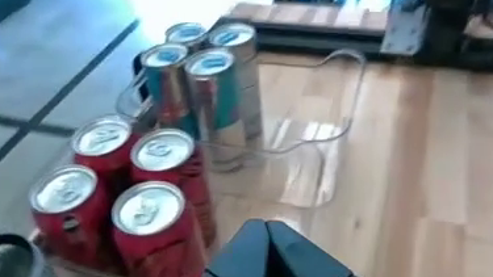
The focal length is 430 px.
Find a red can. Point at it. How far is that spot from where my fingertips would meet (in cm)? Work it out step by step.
Where the fingertips would meet: at (265, 242), depth: about 11.0 cm
Red can: at (104, 139), depth: about 39.3 cm
Ahead = object depth - fingertip depth = 39.3 - 11.0 = 28.3 cm
Right of the fingertips: about -12.3 cm
Down from the fingertips: about -4.5 cm
Total distance = sqrt(ahead^2 + right^2 + down^2) = sqrt(28.3^2 + (-12.3)^2 + (-4.5)^2) = 31.2 cm
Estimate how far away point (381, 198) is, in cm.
46.5
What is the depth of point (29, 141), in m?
2.00
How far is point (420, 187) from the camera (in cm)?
47.0
